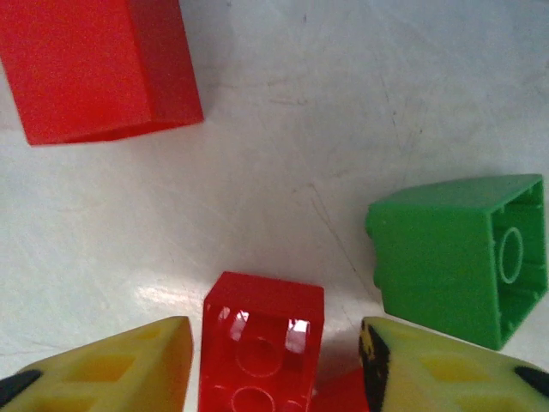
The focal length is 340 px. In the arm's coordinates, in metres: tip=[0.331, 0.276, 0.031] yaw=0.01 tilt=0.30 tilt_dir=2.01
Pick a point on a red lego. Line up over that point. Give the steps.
Red lego: at (262, 339)
Where the gripper would land: (275, 334)
Error right in the image ≈ -0.003 m
Error up in the image ≈ 0.000 m
Image right, in the arm's axes = (cos(yaw), sin(yaw)) = (cos(0.01), sin(0.01)) = (1.000, 0.010)
Image up, in the arm's axes = (-sin(yaw), cos(yaw)) = (-0.010, 1.000)
Move = error right · image right + error up · image up = -0.003 · (1.000, 0.010) + 0.000 · (-0.010, 1.000) = (-0.003, 0.000) m
Goal = tip + move = (0.331, 0.276) + (-0.003, 0.000) = (0.328, 0.276) m
Length of the move = √((-0.003)² + 0.000²) = 0.003 m
Lined up before moving (within 0.02 m)? 0.003 < 0.02, so yes
